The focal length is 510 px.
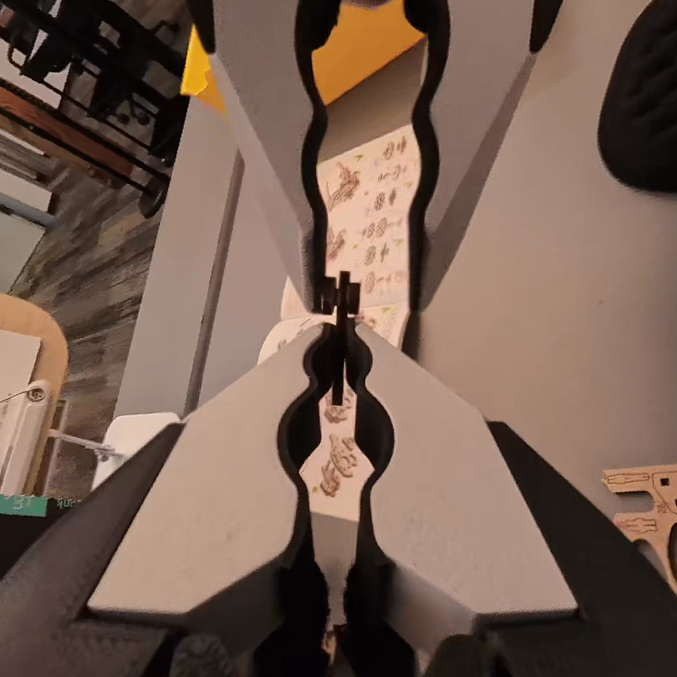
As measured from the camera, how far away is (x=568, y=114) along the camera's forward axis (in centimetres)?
32.0

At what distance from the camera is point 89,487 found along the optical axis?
87.15 inches

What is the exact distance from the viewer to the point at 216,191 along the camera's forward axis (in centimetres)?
61.3

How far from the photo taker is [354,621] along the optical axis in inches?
11.68

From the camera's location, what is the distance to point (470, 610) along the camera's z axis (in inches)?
2.43

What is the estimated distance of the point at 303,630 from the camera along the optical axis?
31.0cm

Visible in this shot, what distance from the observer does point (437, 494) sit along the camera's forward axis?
79mm

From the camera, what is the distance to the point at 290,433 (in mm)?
95
